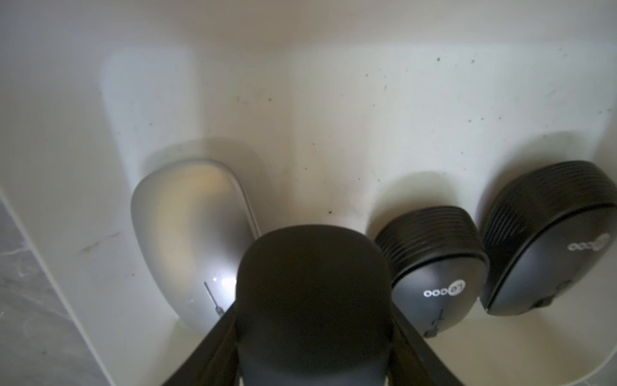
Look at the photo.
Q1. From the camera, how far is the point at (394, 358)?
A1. about 8.0 cm

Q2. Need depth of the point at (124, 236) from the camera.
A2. about 11.8 cm

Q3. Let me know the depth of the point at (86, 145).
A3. about 9.8 cm

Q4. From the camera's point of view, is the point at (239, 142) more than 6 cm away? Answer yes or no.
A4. yes

